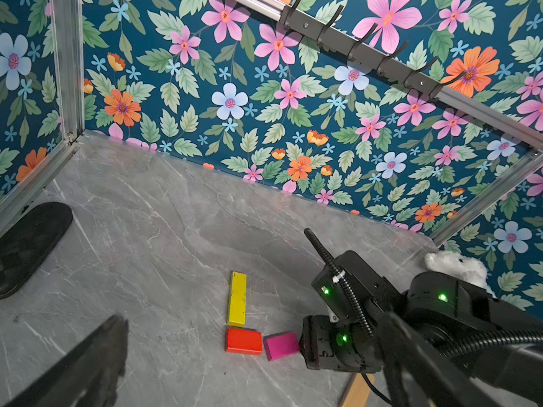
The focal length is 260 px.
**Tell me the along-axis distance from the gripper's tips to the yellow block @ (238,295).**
Only counting the approach direction, the yellow block @ (238,295) is forward of the fingertip plane by 26.8 centimeters.

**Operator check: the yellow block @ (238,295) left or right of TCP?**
The yellow block @ (238,295) is positioned to the gripper's left.

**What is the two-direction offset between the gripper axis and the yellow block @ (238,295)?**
To center the yellow block @ (238,295) on the tool axis, the gripper moves 3.6 centimeters left and 29.8 centimeters down.

